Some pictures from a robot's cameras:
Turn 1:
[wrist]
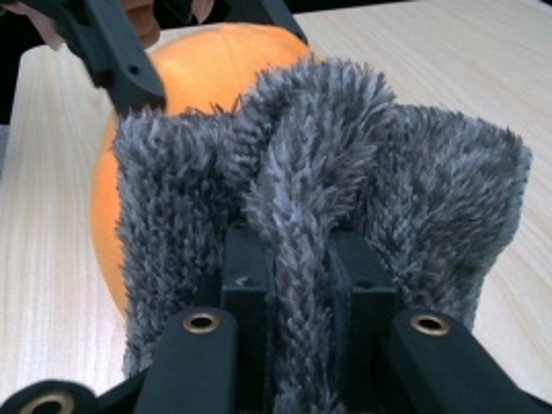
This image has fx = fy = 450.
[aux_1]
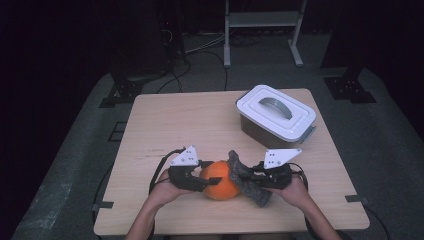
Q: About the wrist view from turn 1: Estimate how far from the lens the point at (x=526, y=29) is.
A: 20.1 inches
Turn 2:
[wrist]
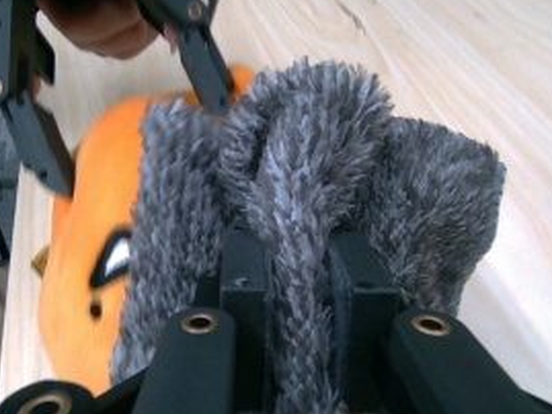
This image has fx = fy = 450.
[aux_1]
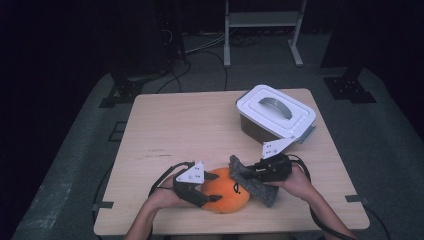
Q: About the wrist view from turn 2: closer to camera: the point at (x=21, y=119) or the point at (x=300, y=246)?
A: The point at (x=300, y=246)
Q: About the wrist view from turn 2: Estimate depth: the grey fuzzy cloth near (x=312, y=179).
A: 3.3 inches
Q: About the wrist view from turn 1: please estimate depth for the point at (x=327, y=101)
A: 3.3 inches
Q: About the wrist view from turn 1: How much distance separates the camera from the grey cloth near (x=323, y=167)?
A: 3.4 inches
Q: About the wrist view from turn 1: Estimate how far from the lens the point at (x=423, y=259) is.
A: 3.7 inches
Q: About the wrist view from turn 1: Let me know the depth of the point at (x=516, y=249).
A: 10.4 inches
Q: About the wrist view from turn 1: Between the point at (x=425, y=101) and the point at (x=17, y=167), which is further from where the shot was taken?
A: The point at (x=425, y=101)
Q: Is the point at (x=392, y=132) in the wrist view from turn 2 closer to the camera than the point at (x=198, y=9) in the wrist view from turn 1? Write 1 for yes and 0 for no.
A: 1
